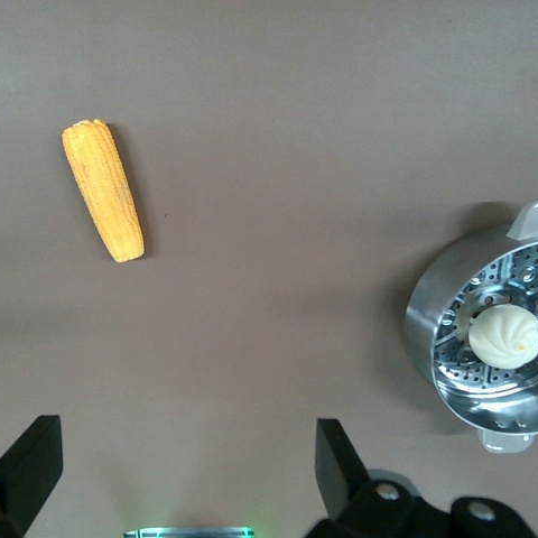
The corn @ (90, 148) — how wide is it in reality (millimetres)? 47 mm
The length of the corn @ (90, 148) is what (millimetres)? 151 mm
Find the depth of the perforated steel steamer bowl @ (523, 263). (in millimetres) 515 mm
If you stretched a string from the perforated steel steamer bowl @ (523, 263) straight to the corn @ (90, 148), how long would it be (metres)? 0.515 m
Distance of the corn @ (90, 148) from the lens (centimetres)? 43.9 cm
